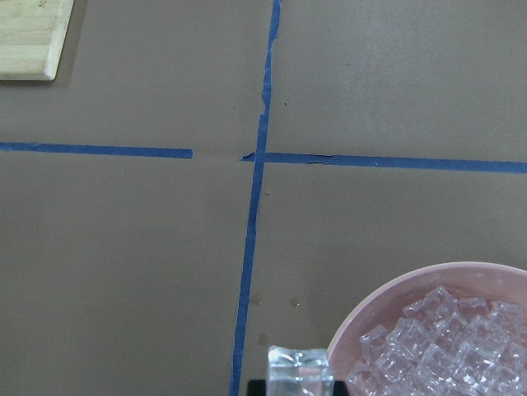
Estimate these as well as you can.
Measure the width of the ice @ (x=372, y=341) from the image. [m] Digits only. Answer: 0.022
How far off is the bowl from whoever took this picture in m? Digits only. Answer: 0.259
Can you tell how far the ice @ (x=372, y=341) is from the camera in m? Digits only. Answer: 0.300
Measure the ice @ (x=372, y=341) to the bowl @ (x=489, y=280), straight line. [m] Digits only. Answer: 0.098
